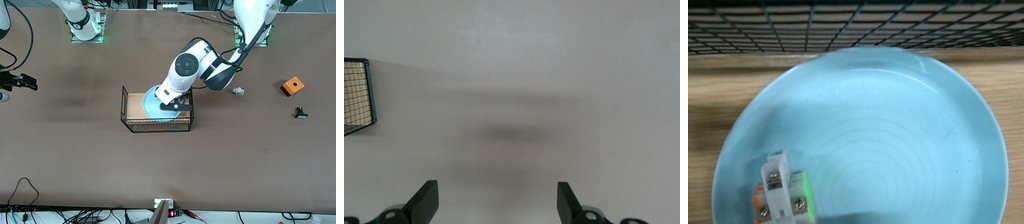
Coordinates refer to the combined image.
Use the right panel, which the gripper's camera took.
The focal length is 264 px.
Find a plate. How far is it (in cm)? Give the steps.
Pixel: (904, 142)
Edge pixels: (714, 172), (1008, 172)
Apparent size = 1008 - 714 = 294 px
Real size ≈ 18.1 cm
Distance = focal length × real size / apparent size = 264 × 18.1 / 294 = 16.3 cm
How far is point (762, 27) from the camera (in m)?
0.093
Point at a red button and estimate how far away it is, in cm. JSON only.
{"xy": [785, 221], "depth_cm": 14.0}
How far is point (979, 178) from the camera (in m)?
0.180
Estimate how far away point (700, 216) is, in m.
0.168
